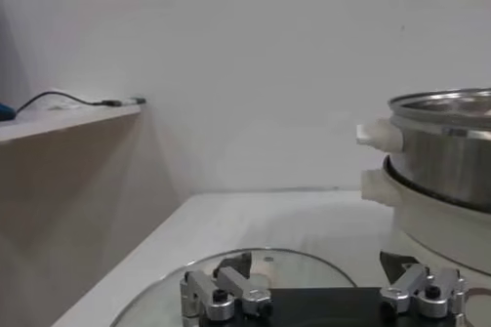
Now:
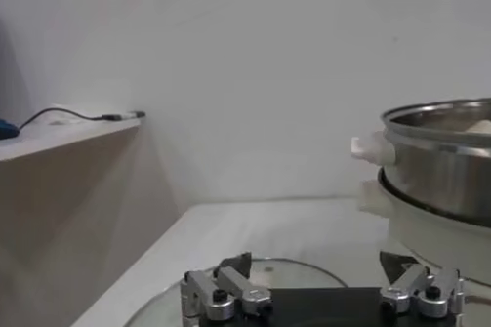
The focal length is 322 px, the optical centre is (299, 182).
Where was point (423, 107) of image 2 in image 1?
[431, 96]
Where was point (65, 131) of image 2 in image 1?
[64, 115]
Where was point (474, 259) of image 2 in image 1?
[483, 249]
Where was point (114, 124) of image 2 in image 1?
[114, 110]
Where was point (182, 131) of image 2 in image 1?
[182, 119]
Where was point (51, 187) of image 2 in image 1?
[50, 174]
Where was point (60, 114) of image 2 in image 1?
[58, 98]
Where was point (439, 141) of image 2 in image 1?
[449, 124]
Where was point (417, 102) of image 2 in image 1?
[425, 90]
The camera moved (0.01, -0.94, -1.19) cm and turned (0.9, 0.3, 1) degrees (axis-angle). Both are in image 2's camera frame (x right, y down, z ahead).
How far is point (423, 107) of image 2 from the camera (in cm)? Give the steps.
Same point in image 1: (431, 96)
Lens distortion: small
Corrected for the turn = (431, 96) rotated by (-0.9, -0.3, -1) degrees = (427, 99)
Parallax in y = 99 - 107 = -8 px, too small to triangulate
Depth: about 44.1 cm
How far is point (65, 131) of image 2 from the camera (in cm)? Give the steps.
Same point in image 1: (64, 115)
Lens distortion: small
Corrected for the turn = (64, 115) rotated by (-0.9, -0.3, -1) degrees = (61, 124)
Parallax in y = 124 - 131 = -7 px, too small to triangulate
Depth: about 54.7 cm
